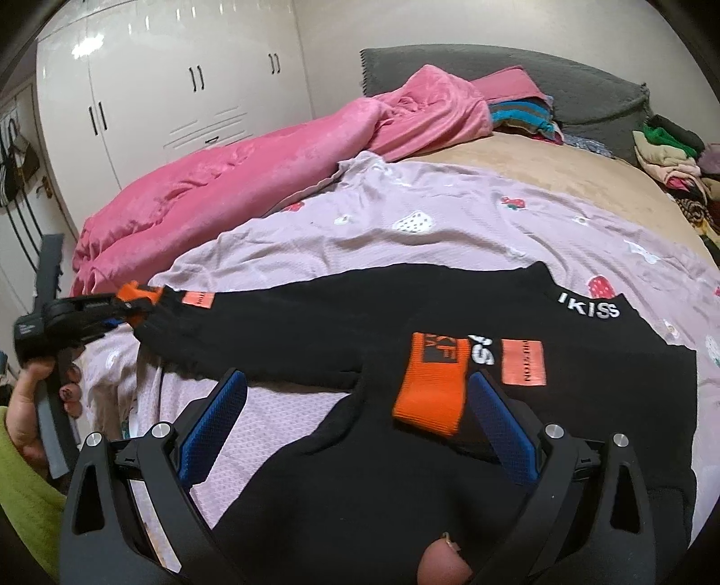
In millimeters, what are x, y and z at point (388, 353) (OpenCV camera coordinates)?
(26, 48, 229)

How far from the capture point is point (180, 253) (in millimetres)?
416

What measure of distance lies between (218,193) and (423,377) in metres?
0.51

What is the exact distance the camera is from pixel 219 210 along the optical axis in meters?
0.45

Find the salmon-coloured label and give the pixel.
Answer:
[523,362]

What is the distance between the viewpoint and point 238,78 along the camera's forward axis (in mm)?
1556

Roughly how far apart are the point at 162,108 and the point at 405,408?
85.84 inches

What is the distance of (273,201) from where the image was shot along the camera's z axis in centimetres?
52.6

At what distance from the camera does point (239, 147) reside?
29.13 inches

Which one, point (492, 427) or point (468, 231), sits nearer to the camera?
point (492, 427)

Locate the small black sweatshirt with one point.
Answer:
[405, 324]

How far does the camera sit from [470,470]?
0.15 meters

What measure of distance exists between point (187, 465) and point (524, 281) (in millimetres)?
324

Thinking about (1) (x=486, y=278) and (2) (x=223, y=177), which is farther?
(2) (x=223, y=177)

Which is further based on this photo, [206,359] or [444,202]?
[444,202]

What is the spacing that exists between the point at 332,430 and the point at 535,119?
164.3cm

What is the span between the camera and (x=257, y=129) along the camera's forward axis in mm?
1956

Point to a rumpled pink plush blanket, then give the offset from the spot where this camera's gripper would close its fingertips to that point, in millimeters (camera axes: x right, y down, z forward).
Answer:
(216,180), offset (-347, -318, 439)

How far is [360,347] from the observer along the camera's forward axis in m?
0.23

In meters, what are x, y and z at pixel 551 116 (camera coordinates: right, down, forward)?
(1.112, -1.026, 1.030)
